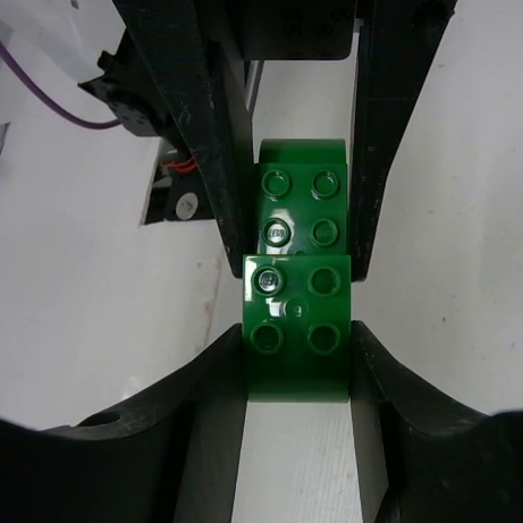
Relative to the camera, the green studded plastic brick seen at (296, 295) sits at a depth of 13 cm.
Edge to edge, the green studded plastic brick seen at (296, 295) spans 3 cm.
